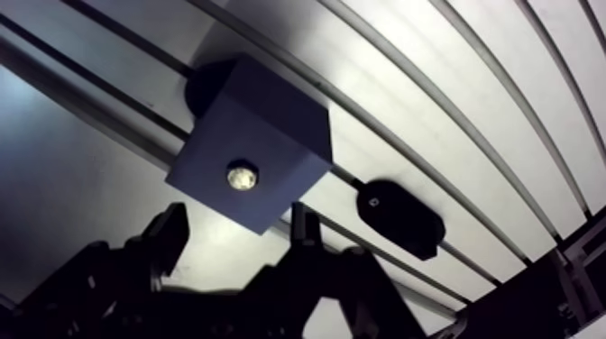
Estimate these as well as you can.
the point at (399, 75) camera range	0.229 meters
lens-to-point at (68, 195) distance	0.296 meters
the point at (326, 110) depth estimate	0.244 meters
